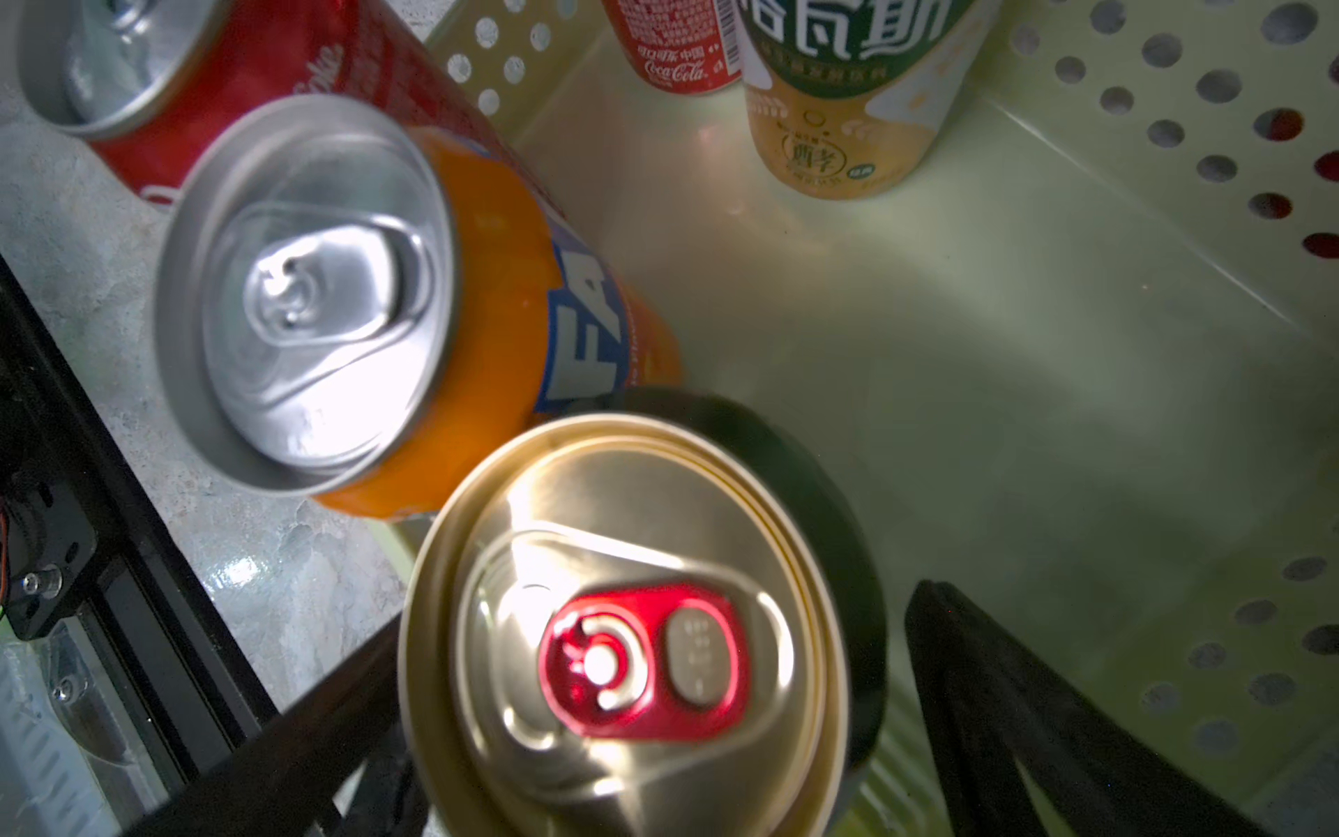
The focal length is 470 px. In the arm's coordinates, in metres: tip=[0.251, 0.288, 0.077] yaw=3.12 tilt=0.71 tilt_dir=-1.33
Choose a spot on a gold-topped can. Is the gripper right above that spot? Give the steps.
Gold-topped can: pixel (623, 637)
Spot straight below the gripper: (736, 623)
Offset right in the image ~ -0.003 m
Offset up in the image ~ 0.016 m, after correcting for the viewing angle (in raw pixels, the point is below the landing spot)
Image right, in the arm's axes = (cos(yaw), sin(yaw)) = (cos(3.12), sin(3.12)) = (-1.000, 0.022)
Image up, in the arm's axes = (-sin(yaw), cos(yaw)) = (-0.022, -1.000)
Move = offset right * image right + offset up * image up = -0.003 * (-1.000, 0.022) + 0.016 * (-0.022, -1.000) = (0.003, -0.016) m
Goal = tip + move = (0.251, 0.288) + (0.003, -0.016) = (0.254, 0.272) m
Length of the move = sqrt(0.003**2 + (-0.016)**2) = 0.016 m
Lined up (within 0.02 m)? 0.016 < 0.02, so yes
